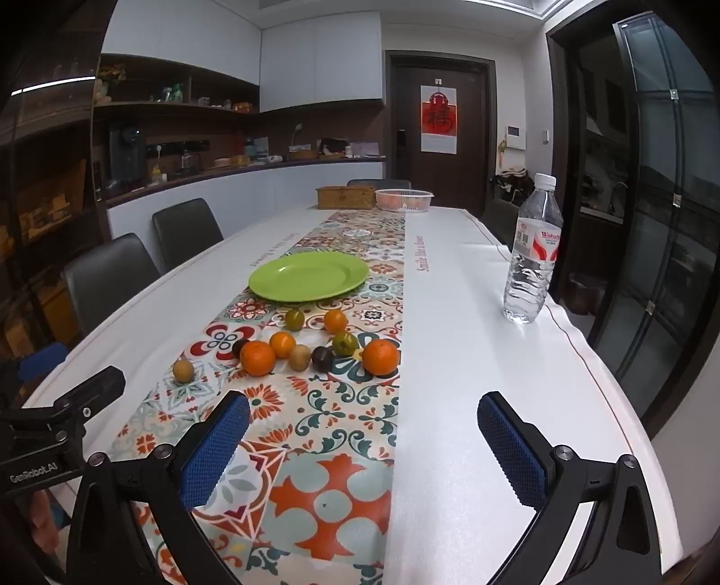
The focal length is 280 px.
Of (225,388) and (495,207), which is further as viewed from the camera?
(495,207)

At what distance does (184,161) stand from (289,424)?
1.93m

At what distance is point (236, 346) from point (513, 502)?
328mm

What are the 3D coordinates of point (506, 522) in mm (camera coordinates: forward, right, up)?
(143, 108, -161)

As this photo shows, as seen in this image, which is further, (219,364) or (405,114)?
(405,114)

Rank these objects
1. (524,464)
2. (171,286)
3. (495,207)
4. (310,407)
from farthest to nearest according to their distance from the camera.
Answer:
(495,207) → (171,286) → (310,407) → (524,464)

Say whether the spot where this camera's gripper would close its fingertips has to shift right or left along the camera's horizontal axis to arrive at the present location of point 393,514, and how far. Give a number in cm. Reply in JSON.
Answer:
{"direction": "right", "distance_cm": 2.0}

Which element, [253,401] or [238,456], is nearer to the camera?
[238,456]

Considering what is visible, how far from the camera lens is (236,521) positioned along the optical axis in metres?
0.15

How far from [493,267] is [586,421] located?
0.43 meters

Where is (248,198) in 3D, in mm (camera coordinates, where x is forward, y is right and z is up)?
(1687, -798, 767)

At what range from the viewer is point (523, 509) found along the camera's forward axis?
0.488 ft

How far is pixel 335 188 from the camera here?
1.17 metres

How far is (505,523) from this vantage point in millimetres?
142

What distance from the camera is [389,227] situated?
86.3cm

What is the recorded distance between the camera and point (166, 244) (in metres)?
0.96

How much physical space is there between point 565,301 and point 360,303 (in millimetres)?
2113

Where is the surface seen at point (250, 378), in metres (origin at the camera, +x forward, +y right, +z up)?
(0.288, -0.128, -0.077)

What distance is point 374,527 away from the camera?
0.15 metres

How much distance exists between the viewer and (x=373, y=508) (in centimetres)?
16.7

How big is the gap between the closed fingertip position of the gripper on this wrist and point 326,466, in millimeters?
120

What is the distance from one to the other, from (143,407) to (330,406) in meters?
0.23

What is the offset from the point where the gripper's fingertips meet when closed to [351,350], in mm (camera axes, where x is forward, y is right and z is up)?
(186, -16, -10)

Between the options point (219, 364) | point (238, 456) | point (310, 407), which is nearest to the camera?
point (238, 456)

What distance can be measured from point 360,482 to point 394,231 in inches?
29.41

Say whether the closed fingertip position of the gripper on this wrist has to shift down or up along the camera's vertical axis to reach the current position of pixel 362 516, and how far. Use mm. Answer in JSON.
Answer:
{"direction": "down", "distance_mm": 114}

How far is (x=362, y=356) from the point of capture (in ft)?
0.98
